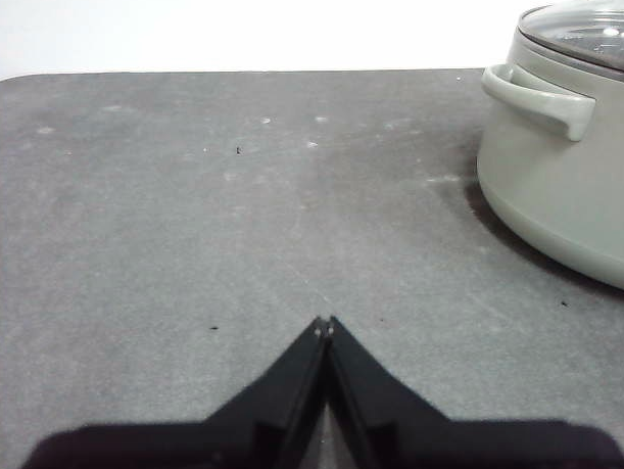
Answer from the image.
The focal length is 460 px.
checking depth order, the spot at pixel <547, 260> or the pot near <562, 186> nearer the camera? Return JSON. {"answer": "pot near <562, 186>"}
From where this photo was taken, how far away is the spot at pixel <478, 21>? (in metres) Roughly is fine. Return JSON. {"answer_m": 0.71}
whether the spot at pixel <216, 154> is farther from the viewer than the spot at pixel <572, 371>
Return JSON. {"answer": true}
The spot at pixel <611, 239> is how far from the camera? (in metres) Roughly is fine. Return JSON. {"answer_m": 0.27}
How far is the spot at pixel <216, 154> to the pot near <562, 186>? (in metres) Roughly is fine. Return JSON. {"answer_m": 0.32}
